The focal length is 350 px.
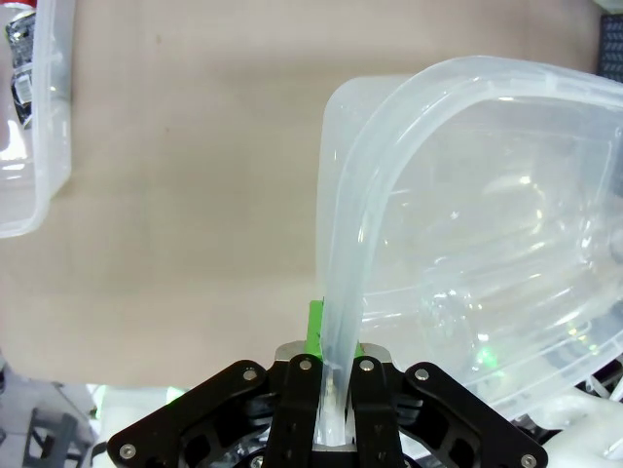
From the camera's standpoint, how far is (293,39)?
30.2 cm

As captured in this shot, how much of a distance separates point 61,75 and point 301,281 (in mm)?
345

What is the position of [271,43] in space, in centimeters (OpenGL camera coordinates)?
(-3.9, 18.6, -30.0)

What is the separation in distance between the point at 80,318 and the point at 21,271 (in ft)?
0.326

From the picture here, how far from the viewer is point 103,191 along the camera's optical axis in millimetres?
324

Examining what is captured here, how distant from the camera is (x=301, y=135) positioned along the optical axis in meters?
0.342

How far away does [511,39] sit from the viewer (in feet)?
1.089

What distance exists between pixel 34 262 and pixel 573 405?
0.924 meters

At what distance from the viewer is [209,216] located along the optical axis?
1.174 feet

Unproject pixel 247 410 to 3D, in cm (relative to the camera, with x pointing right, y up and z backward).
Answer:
(-2.0, -5.4, -10.1)

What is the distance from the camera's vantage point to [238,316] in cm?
41.2

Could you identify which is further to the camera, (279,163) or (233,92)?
(279,163)

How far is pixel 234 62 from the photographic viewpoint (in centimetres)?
30.1

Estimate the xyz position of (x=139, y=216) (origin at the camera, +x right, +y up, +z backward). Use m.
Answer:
(-0.181, 0.023, -0.342)

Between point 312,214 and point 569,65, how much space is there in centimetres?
42.0

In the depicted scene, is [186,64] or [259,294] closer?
[186,64]

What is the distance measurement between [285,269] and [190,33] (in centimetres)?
27.0

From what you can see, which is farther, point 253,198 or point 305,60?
point 253,198

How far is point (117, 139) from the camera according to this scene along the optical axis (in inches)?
12.10

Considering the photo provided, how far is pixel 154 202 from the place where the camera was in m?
0.340

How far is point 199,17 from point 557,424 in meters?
0.875
